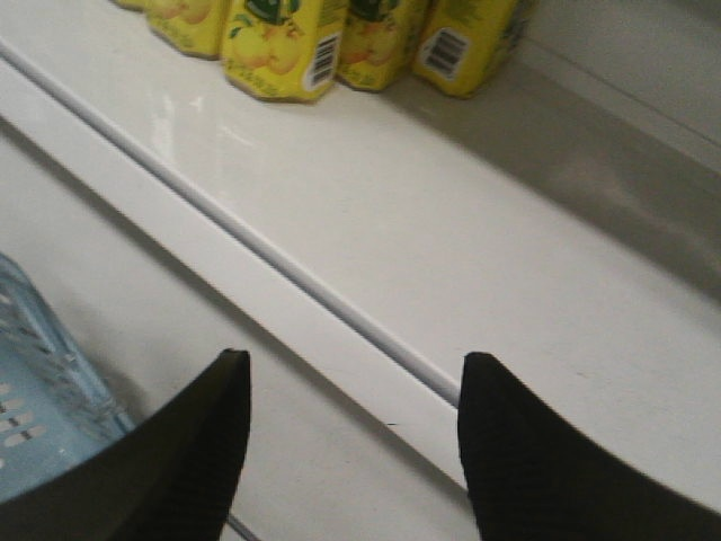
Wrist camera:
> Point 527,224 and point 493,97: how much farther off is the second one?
4.2in
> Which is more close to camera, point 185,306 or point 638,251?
point 638,251
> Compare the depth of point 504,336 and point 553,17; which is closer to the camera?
point 504,336
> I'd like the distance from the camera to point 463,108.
16.2in
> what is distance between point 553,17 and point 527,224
9.0in
